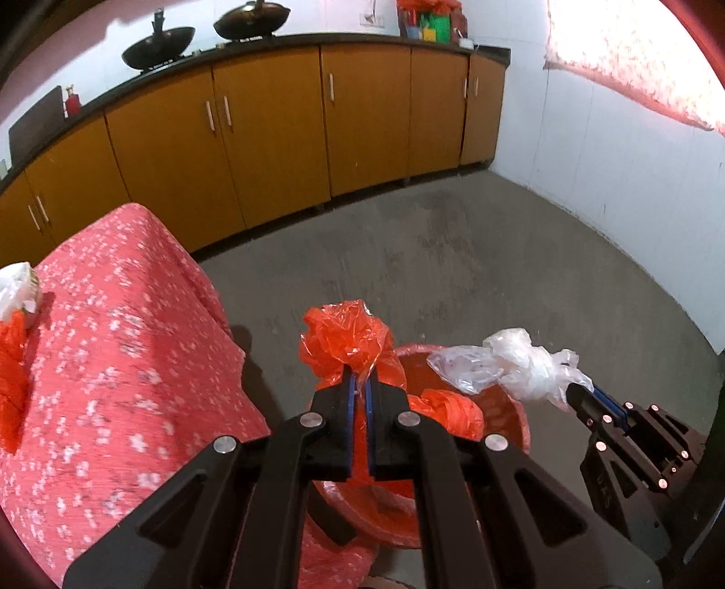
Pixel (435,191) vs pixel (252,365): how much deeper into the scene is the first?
0.630 m
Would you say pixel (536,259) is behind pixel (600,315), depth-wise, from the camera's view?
Yes
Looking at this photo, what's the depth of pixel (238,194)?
0.896 m
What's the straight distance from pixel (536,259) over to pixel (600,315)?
0.341 m
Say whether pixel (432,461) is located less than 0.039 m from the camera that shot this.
No
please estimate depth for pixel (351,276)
0.893 m
